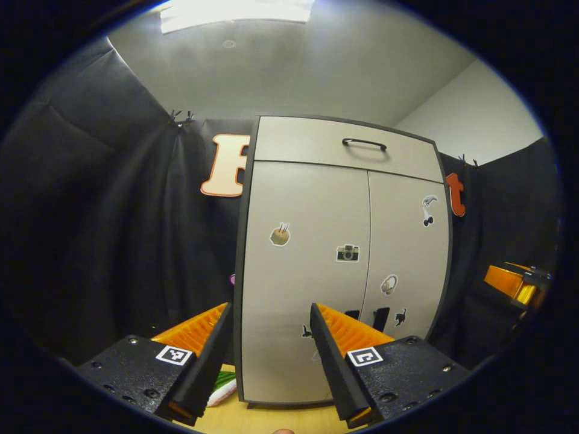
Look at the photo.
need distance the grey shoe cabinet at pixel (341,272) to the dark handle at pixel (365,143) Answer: approx. 32.7 cm
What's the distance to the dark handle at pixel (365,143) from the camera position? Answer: approx. 39.7 cm
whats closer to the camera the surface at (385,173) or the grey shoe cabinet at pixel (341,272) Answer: the grey shoe cabinet at pixel (341,272)
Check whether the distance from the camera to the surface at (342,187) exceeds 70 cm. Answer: no
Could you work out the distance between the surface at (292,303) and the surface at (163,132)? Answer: approx. 89.6 cm
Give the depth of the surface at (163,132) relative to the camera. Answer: approx. 64.9 cm
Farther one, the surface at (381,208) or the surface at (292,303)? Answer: the surface at (381,208)
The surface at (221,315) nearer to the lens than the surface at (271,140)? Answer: yes
